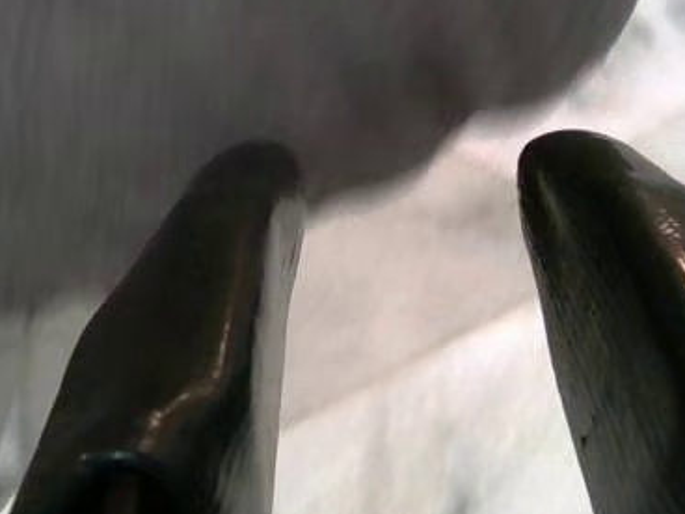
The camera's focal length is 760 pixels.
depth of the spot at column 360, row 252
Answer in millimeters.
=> 651 mm
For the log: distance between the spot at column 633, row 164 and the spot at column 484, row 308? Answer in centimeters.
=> 59.9 cm
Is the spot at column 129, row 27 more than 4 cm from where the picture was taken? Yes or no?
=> yes
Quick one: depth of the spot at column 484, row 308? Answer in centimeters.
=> 67.3 cm
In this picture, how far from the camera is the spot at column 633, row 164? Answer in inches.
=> 3.3 in
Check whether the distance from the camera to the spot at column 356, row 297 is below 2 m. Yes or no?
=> yes
